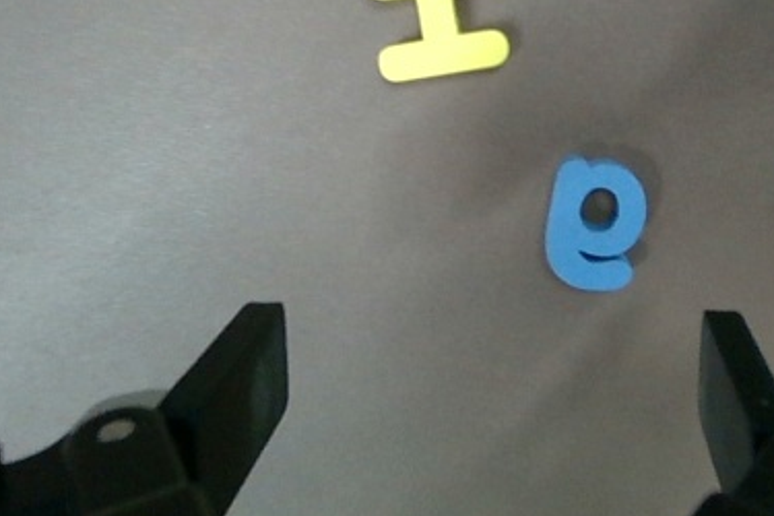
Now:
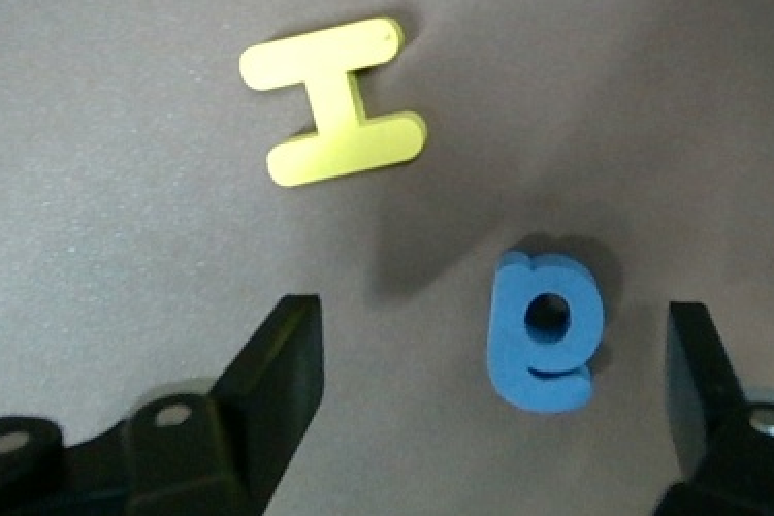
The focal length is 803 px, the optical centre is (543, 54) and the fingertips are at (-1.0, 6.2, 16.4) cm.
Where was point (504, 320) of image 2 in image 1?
[562, 207]
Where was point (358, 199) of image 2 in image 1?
[450, 96]
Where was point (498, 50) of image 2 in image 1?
out of view
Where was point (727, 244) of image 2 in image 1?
[752, 161]
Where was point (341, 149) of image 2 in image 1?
[440, 54]
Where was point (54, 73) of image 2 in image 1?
out of view
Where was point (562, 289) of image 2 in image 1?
[613, 186]
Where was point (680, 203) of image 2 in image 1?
[715, 123]
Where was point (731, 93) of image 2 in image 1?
[764, 34]
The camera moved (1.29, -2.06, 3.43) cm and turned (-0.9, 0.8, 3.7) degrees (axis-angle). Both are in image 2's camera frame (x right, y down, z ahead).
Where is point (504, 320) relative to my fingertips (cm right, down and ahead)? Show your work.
Match in image 1: (562, 207)
Lens distortion: small
With the camera's turn undone = (562, 207) rotated by (0.9, -0.8, -3.7) degrees = (560, 193)
Parallax in y = 193 - 320 = -127 px
Pixels from centre = 193 - 54 = 139 px
Depth = (focal length × move down - pixels from centre × move ahead) / parallax = (803 × (-2.06) - 139 × 3.43) / (-127) = (-1654.18 - 476.77) / (-127) = -2130.95 / (-127) = 16.8 cm
Right of the camera = (x - centre x) × depth / focal length = (504 - 543) × 16.8 / 803 = -0.8 cm
Down from the camera = (y - centre y) × depth / focal length = (320 - 54) × 16.8 / 803 = 5.6 cm
From the fingertips = (right, down, depth) - fingertips = (-0.8, 5.6, 16.8) - (-1.0, 6.2, 16.4) = (0.2, -0.6, 0.4) cm
Between the fingers? yes
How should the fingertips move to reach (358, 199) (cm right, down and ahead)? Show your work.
Match in image 1: (450, 96)
Lens distortion: small
With the camera's turn undone = (450, 96) rotated by (0.9, -0.8, -3.7) degrees = (441, 90)
Parallax in y = 90 - 199 = -109 px
Pixels from centre = 90 - 54 = 36 px
Depth = (focal length × move down - pixels from centre × move ahead) / parallax = (803 × (-2.06) - 36 × 3.43) / (-109) = (-1654.18 - 123.48) / (-109) = -1777.66 / (-109) = 16.3 cm
Right of the camera = (x - centre x) × depth / focal length = (358 - 543) × 16.3 / 803 = -3.8 cm
Down from the camera = (y - centre y) × depth / focal length = (199 - 54) × 16.3 / 803 = 2.9 cm
From the fingertips = (right, down, depth) - fingertips = (-3.8, 2.9, 16.3) - (-1.0, 6.2, 16.4) = (-2.8, -3.3, -0.1) cm
Between the fingers? no
